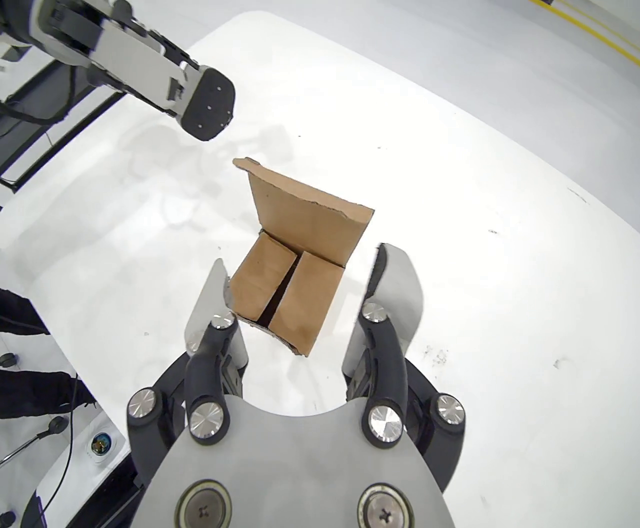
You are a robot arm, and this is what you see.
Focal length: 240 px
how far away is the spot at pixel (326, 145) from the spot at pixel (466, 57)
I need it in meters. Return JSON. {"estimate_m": 1.559}
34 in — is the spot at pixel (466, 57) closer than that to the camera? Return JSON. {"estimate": false}
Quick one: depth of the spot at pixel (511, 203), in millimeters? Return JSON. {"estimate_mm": 295}
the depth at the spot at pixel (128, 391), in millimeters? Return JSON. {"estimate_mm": 250}
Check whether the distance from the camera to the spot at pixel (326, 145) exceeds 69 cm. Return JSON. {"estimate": false}
